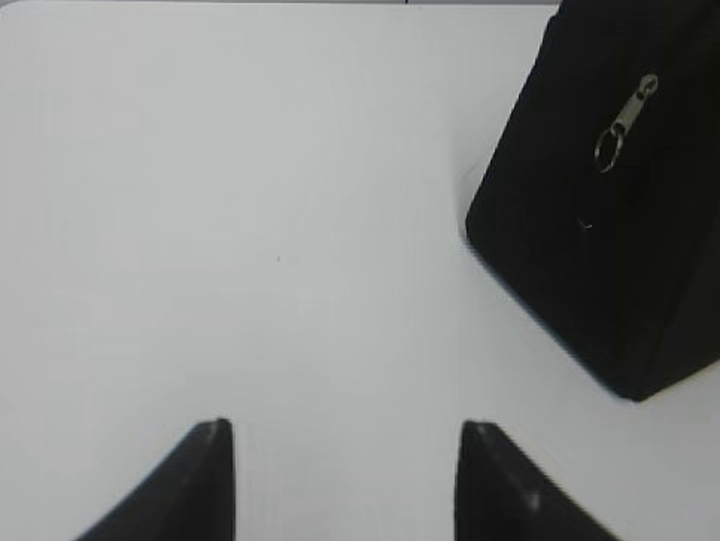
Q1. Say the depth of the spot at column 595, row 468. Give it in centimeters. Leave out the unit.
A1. 36.7

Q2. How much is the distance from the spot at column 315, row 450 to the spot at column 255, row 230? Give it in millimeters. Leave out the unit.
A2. 167

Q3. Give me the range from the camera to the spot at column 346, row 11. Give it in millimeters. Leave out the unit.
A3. 688

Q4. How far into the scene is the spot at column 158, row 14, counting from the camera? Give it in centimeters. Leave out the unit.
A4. 66.5

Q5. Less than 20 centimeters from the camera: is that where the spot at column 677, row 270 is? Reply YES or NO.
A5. NO.

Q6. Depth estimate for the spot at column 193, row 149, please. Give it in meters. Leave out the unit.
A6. 0.529

